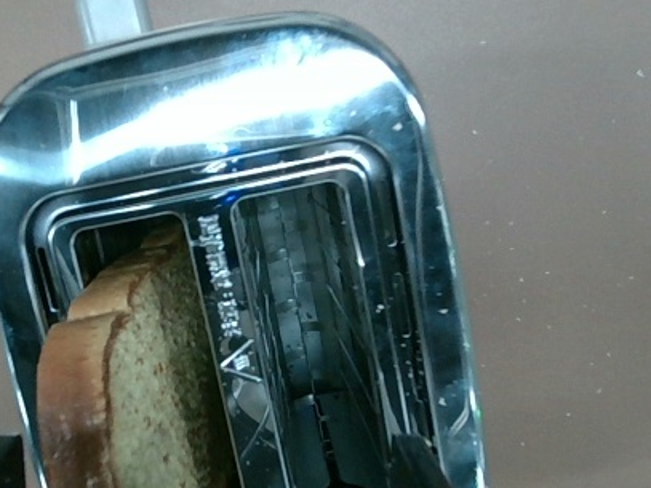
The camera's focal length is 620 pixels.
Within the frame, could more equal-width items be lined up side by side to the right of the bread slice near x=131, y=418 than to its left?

yes

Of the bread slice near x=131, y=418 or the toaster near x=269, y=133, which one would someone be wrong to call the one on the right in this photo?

the bread slice

